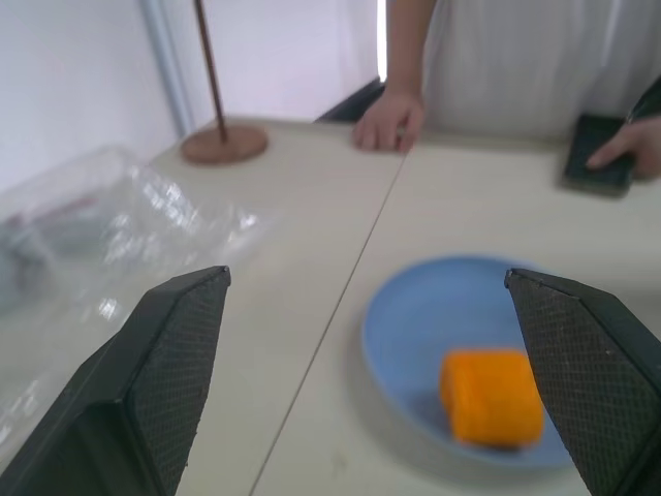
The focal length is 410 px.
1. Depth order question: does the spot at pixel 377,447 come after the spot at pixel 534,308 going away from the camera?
Yep.
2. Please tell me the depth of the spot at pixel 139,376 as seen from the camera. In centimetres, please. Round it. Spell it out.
Six centimetres.
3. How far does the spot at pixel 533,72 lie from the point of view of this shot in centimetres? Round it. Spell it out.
Fifty-seven centimetres.
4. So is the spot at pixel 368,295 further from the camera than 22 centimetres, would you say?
Yep.
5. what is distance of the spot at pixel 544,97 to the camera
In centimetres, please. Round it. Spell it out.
Fifty-eight centimetres.
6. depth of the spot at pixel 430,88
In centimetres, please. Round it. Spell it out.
Sixty-seven centimetres.
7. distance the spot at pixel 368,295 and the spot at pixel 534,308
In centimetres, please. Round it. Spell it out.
Twenty-eight centimetres.
